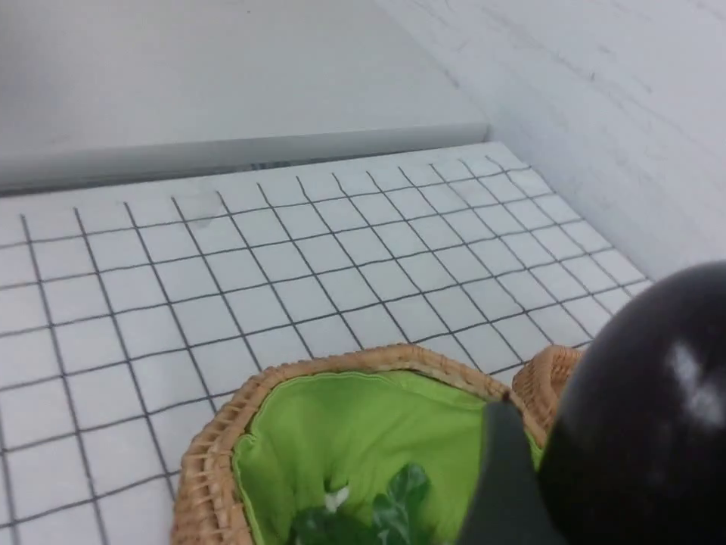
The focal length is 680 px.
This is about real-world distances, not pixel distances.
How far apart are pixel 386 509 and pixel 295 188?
15.58 inches

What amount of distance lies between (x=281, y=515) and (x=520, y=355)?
0.284 m

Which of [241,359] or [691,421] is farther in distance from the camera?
[241,359]

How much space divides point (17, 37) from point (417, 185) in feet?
1.691

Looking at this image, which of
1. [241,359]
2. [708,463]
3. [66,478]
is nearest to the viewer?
[708,463]

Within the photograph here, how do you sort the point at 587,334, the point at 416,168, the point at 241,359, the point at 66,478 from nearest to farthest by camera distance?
the point at 66,478
the point at 241,359
the point at 587,334
the point at 416,168

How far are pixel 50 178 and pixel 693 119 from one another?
0.604 metres

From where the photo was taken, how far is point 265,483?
32.2 centimetres

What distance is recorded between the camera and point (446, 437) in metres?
0.370

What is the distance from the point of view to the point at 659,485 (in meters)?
0.085

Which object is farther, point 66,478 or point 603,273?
point 603,273

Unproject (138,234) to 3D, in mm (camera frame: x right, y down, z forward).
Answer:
(-193, -33, 604)

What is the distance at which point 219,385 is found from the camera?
1.596ft

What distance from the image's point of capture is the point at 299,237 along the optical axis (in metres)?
0.636

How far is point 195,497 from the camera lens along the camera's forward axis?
0.915 ft

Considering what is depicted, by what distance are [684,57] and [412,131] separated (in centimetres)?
31.9

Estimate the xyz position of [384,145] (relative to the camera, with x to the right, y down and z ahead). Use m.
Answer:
(0.026, -0.153, 0.830)

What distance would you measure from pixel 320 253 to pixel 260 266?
0.058m

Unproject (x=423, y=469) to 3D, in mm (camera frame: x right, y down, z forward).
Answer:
(34, 111, 385)

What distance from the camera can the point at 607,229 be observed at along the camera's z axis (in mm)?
734

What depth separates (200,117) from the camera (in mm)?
766

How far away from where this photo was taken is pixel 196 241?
609 mm

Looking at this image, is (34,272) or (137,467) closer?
(137,467)
